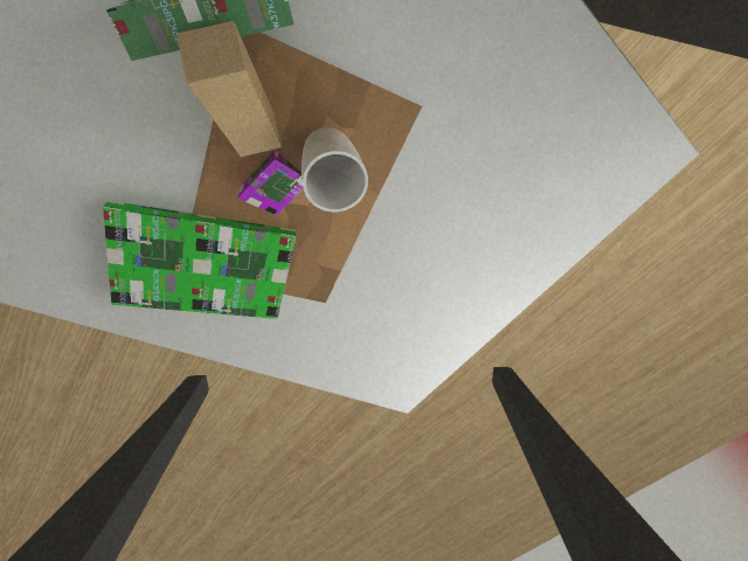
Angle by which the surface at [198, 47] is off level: 48 deg
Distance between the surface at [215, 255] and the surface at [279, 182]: 5.4 inches
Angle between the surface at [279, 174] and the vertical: 64 deg
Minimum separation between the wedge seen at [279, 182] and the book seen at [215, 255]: 0.7 inches
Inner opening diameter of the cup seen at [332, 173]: 2.5 inches
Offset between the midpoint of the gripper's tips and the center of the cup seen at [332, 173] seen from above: 3.0 inches
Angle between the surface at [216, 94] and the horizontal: 42 deg
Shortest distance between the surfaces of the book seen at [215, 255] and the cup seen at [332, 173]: 3.5 inches
